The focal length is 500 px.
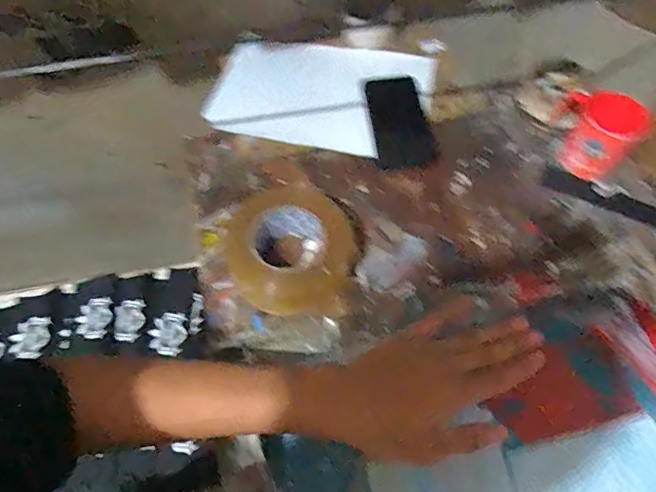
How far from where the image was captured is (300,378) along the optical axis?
1.241ft

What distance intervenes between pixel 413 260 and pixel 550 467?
0.803 feet

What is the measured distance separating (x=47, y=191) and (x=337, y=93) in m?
0.69

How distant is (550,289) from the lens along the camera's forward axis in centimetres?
50.0

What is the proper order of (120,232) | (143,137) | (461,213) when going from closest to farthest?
(461,213) → (143,137) → (120,232)

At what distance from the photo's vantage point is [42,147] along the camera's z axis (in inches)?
36.55

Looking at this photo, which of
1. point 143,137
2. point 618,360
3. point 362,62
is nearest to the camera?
point 618,360

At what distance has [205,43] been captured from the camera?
86.1cm

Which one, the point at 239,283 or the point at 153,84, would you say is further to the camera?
the point at 153,84

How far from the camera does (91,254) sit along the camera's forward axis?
1223 mm

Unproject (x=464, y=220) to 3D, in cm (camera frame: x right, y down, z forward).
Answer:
(16.4, -3.1, 59.5)

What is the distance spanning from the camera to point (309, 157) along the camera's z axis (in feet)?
2.13

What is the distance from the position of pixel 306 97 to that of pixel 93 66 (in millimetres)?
376

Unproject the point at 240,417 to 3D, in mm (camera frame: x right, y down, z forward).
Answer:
(-64, 127, 366)

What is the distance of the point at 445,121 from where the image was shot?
0.67 metres

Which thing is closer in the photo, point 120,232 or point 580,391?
point 580,391

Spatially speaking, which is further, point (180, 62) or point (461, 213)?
point (180, 62)

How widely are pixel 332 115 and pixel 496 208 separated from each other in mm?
247

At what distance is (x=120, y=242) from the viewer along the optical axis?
3.986 feet

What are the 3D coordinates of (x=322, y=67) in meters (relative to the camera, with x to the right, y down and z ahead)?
(-0.008, -0.257, 0.710)

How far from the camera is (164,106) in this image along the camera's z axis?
93.9cm

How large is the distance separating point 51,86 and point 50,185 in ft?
0.89

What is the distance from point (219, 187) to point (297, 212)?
0.419ft
